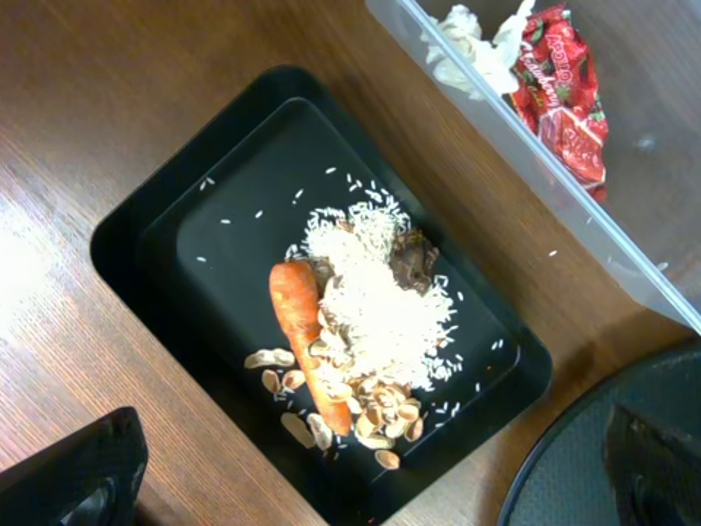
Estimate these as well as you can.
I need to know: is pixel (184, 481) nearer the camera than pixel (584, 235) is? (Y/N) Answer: N
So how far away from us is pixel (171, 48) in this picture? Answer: 33.3 cm
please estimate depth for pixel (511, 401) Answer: 32.5 cm
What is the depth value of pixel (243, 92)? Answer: 30.7 cm
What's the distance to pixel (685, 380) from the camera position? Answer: 32.6 cm
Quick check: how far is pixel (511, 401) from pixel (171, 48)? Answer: 33.9 cm
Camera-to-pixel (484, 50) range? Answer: 29.4 cm
